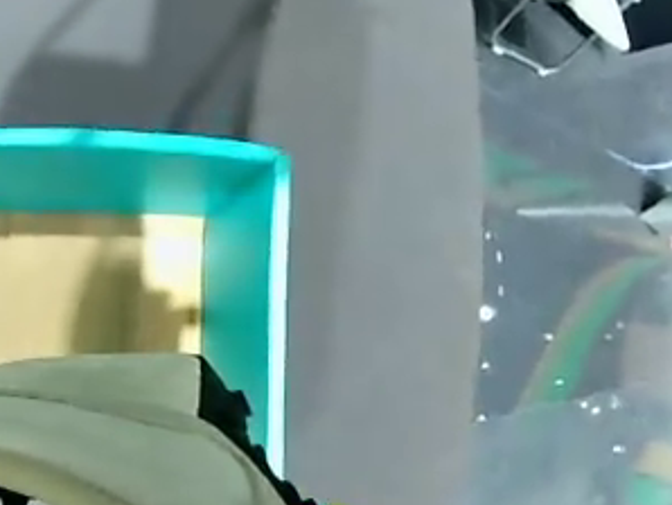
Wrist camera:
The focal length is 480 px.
- closest to cam between the point at <641, 195> and the point at <370, 294>?
A: the point at <641, 195>
B: the point at <370, 294>
- B
- closest to cam between the point at <630, 449> and the point at <127, 98>?
A: the point at <630, 449>
B: the point at <127, 98>
- B
- closest to cam between the point at <492, 346> and the point at <452, 298>?
A: the point at <492, 346>
B: the point at <452, 298>
- B
- Looking at this photo, what's the depth of the point at <659, 366>?
A: 392 centimetres
B: 143 centimetres
C: 237 centimetres
- C
